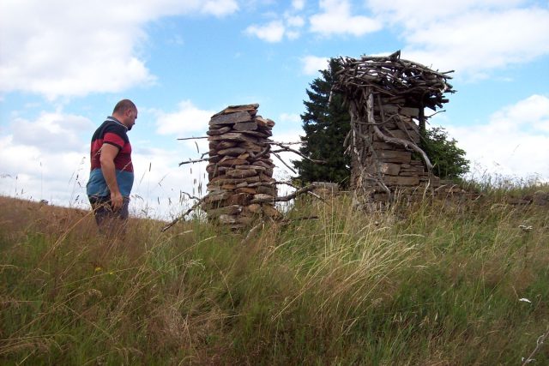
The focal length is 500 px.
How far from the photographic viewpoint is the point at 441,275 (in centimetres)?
521

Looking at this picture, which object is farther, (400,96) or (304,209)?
(400,96)

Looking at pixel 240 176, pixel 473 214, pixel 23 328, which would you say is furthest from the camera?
pixel 473 214

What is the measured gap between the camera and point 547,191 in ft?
34.7

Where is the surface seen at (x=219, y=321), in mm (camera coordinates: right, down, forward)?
(-420, 1049, 3836)

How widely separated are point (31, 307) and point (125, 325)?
65 centimetres

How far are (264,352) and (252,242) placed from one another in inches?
74.4

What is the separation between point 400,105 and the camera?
1011cm

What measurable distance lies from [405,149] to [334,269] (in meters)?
6.08

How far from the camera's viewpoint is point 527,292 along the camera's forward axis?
5.43 meters

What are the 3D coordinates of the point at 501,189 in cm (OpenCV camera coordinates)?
(460, 14, 1023)

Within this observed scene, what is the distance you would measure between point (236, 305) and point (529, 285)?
340cm

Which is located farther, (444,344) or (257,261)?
(257,261)

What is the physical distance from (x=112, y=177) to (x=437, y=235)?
4.42 metres

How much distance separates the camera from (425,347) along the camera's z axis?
395 centimetres

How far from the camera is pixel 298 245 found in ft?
18.9

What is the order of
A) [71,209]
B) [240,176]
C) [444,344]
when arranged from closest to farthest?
1. [444,344]
2. [71,209]
3. [240,176]

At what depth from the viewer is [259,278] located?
4.31 meters

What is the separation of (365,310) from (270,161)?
3728 mm

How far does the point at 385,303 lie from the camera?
436 cm

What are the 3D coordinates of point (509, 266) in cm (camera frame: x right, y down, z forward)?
(280, 99, 600)

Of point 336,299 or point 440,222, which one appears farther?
point 440,222

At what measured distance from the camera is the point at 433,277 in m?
5.11
